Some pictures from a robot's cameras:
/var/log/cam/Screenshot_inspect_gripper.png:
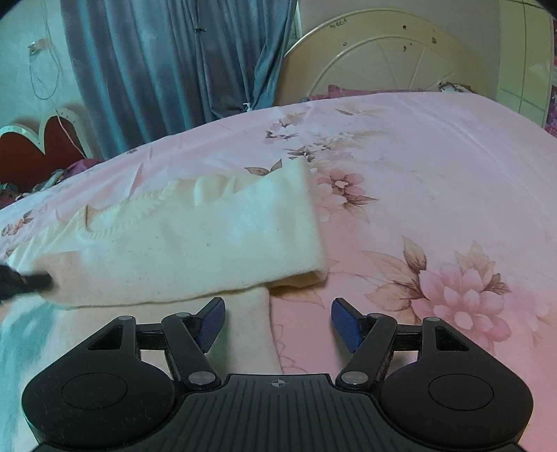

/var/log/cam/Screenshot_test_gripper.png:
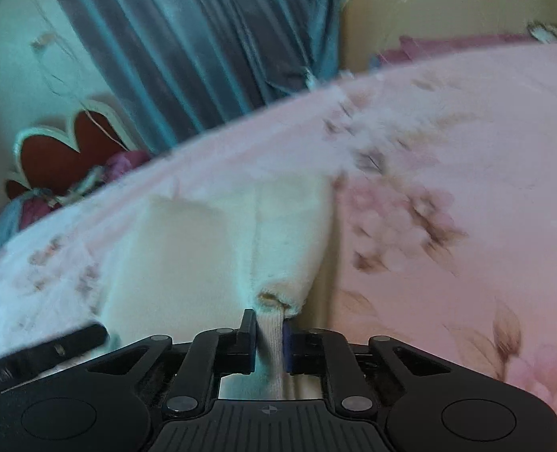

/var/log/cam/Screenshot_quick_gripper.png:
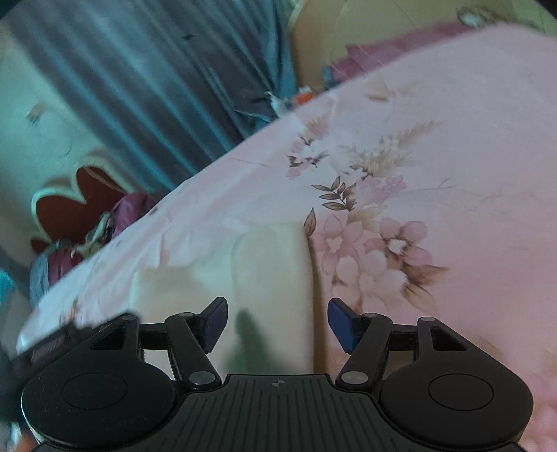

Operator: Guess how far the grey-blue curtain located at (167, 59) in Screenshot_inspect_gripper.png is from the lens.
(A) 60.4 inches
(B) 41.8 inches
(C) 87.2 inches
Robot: B
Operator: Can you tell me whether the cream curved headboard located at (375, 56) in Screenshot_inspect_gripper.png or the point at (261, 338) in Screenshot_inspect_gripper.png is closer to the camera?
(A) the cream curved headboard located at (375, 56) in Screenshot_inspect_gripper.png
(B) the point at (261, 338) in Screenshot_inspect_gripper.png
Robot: B
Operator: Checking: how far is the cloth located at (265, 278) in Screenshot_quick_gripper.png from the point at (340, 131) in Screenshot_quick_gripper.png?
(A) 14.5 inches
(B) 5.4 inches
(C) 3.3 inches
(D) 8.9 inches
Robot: D
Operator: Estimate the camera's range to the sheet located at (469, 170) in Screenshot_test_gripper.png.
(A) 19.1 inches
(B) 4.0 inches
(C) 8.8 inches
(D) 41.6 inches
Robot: C
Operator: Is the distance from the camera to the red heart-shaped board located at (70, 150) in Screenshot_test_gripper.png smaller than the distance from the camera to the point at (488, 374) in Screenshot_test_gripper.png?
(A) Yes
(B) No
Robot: B
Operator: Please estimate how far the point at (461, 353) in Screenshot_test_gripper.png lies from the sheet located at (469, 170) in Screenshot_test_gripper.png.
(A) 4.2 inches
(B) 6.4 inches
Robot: B
